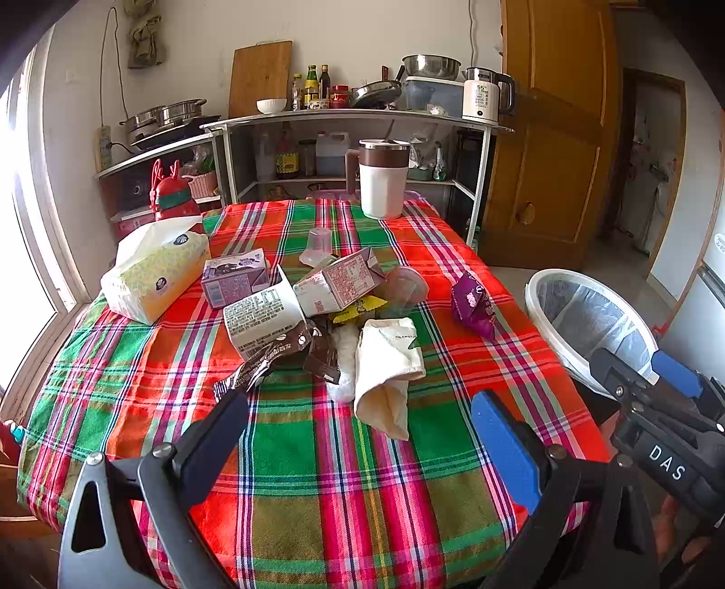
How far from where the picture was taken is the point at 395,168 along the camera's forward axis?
0.41 m

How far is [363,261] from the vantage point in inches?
9.93

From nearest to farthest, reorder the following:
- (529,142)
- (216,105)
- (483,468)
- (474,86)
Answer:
1. (483,468)
2. (474,86)
3. (529,142)
4. (216,105)

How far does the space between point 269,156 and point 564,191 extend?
4.850ft

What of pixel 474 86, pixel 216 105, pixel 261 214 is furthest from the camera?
pixel 216 105

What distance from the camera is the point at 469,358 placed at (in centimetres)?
22.9

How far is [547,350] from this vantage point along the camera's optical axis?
0.768ft

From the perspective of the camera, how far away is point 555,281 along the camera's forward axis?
356mm

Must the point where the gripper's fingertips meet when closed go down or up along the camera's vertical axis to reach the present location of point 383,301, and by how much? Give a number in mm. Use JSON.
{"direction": "up", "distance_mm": 44}

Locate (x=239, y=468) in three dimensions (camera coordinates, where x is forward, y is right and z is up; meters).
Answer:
(0.150, -0.078, -0.103)

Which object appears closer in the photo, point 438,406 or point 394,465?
point 394,465

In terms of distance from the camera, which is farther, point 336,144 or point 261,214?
point 336,144

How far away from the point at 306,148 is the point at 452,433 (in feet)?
4.30

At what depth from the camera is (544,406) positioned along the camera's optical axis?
0.19 m

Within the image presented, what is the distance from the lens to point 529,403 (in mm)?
191

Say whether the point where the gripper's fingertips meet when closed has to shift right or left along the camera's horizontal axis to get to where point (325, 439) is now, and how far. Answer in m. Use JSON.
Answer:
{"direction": "left", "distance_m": 0.022}

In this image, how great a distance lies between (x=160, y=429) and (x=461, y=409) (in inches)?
9.19

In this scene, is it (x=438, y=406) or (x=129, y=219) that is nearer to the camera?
(x=438, y=406)

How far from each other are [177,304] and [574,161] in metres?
1.64

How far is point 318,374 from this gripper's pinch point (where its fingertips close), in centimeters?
4.7

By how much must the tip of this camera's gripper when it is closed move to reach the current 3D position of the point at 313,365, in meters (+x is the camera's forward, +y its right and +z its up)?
(0.040, -0.028, 0.001)

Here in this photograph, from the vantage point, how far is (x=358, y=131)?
1.18 m

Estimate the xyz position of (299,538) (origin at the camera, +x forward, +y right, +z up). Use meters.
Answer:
(0.118, -0.034, -0.129)

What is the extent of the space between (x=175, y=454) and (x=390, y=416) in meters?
0.13

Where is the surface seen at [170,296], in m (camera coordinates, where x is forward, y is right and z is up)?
(0.270, -0.218, 0.017)

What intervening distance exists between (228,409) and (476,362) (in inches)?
7.92

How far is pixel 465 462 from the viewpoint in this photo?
0.16 meters
